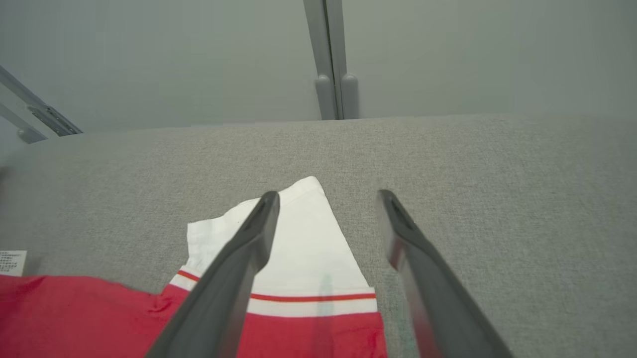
| estimated depth of the point at x=181, y=132 | 0.364 meters |
| estimated depth of the point at x=501, y=238 | 0.198 meters |
| estimated depth of the point at x=271, y=230 | 0.093 meters |
| estimated depth of the point at x=124, y=90 | 0.726 meters |
| estimated depth of the point at x=508, y=57 | 0.500 meters |
